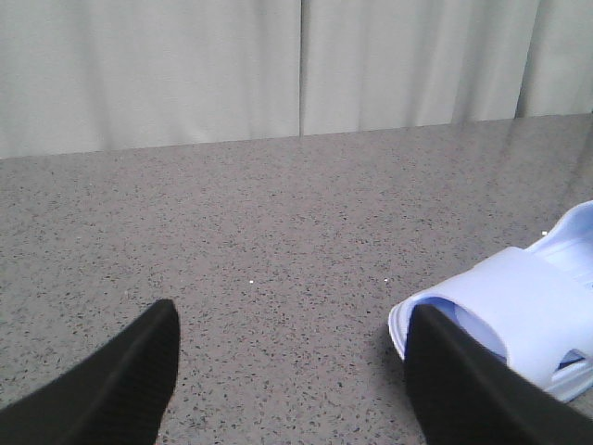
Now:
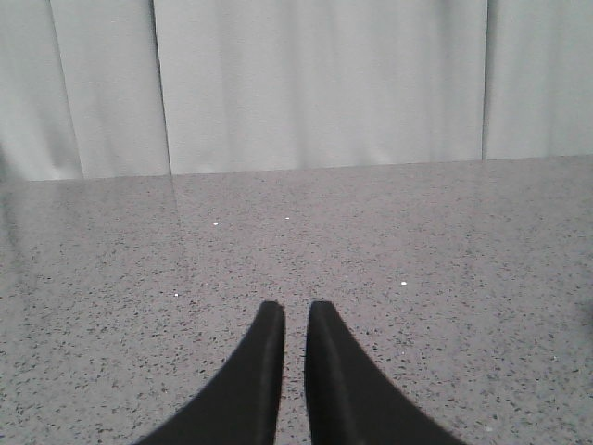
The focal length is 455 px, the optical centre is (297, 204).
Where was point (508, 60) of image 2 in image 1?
[321, 36]
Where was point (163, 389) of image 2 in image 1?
out of view
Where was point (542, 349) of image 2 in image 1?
[330, 403]
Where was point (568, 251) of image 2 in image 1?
[364, 263]
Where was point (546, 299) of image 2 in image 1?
[339, 333]
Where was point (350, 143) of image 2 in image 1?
[162, 120]
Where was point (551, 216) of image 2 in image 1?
[354, 215]
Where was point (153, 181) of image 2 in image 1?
out of view
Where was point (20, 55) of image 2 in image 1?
out of view
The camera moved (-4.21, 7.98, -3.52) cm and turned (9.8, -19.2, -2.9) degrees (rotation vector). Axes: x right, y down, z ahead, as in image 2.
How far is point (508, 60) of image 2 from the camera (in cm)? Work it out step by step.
Match in image 1: (321, 36)
Lens distortion: small
Corrected for the turn = (321, 36) rotated by (-9.8, 19.2, 2.9) degrees = (485, 116)
Shift in y = 116 - 60 = 56 px
Pixels from centre = 116 - 204 = -88 px
Depth = (focal length * move down - pixels from centre * move ahead) / shift = (455 * 7.98 - (-88) * (-3.52)) / 56 = (3630.9 - 309.76) / 56 = 3321.14 / 56 = 59.3 cm
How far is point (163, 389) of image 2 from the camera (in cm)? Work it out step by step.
Match in image 1: out of view, so can't triangulate
Depth ≈ 24.2 cm
